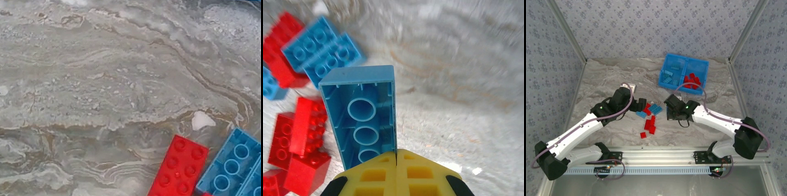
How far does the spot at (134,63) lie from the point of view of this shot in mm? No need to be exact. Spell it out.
three hundred forty-seven millimetres
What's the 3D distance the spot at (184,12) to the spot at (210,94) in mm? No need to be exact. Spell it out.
ninety-six millimetres
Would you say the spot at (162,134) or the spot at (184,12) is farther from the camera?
the spot at (184,12)
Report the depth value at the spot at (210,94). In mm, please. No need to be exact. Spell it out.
three hundred thirty-five millimetres
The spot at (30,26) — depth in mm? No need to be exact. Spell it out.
three hundred sixty-three millimetres
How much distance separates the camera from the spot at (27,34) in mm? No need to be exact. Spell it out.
three hundred fifty-nine millimetres
